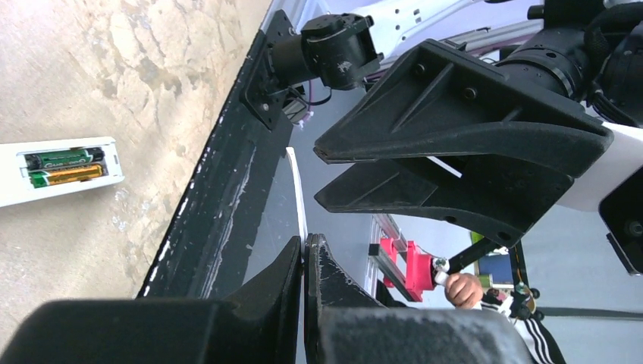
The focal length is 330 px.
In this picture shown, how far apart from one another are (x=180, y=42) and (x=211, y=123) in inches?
3.48

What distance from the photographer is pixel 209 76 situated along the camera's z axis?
370 mm

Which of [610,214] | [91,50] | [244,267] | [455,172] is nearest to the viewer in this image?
[610,214]

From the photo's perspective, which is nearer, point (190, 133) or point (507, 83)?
point (507, 83)

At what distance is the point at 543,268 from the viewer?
8.196ft

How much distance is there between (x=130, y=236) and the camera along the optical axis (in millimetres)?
269

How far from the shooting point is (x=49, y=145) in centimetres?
20.5

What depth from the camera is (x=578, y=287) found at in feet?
7.78

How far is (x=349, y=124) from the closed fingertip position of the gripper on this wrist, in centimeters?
5.8

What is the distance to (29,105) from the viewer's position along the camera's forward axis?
21.6cm

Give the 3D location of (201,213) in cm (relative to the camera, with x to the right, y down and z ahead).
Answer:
(-13.0, 3.0, 33.6)

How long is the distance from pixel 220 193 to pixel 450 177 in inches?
9.96

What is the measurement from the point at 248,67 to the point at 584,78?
0.36 meters

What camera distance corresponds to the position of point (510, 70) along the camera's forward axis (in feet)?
0.63

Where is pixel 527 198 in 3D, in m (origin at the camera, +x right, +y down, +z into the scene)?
(0.113, 0.008, 0.182)

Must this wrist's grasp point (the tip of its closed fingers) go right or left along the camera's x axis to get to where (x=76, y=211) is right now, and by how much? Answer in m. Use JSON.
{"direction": "left", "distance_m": 0.174}

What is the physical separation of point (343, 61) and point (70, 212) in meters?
0.32

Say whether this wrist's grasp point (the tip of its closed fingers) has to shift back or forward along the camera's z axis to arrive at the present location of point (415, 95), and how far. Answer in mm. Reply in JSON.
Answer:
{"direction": "forward", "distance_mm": 20}

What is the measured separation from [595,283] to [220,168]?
2.94m

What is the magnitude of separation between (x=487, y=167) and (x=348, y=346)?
18.4 centimetres

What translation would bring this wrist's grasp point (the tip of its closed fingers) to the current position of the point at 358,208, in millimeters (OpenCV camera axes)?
(26, -11, 43)

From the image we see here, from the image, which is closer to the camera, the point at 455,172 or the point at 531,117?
the point at 531,117

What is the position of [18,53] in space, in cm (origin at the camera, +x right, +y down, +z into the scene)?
(-20.3, -8.7, 21.3)

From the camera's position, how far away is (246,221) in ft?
1.29

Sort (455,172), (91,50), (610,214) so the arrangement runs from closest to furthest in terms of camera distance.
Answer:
(610,214) < (455,172) < (91,50)

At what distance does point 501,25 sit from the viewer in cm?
64.8
